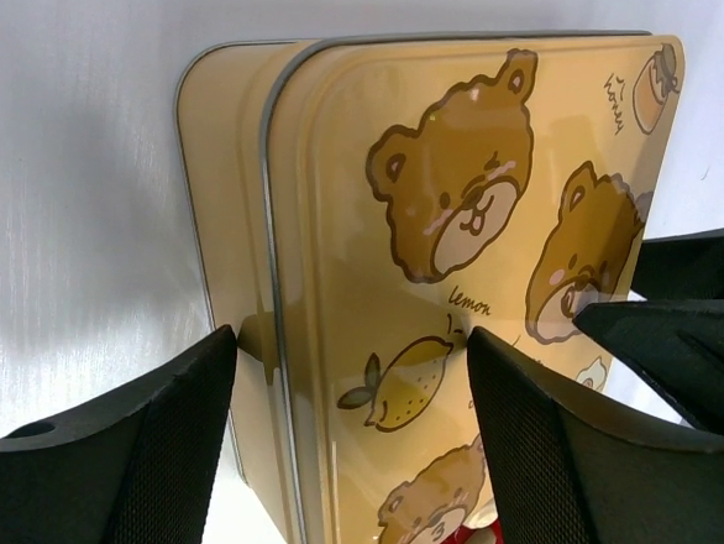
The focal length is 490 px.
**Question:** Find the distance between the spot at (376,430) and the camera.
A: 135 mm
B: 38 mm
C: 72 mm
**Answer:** A

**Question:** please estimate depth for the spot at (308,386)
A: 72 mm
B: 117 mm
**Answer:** B

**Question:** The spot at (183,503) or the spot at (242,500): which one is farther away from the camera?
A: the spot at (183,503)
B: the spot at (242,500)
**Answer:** B

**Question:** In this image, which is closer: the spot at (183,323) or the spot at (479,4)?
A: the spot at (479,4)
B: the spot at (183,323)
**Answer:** B

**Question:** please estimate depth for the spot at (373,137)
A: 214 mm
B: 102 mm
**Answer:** B

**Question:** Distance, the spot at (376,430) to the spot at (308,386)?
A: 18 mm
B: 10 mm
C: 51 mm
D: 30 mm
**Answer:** D

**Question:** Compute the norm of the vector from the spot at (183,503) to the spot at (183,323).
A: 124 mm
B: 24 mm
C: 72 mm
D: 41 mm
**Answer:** C

